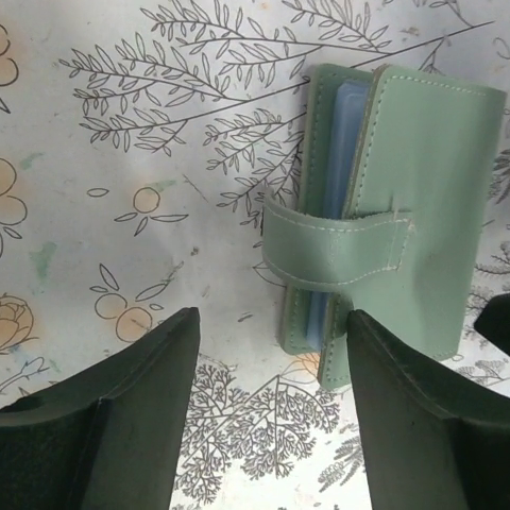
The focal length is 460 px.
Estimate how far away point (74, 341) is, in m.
0.15
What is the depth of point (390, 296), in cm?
15.5
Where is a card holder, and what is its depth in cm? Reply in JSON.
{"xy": [389, 255], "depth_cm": 14.7}
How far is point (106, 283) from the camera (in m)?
0.15
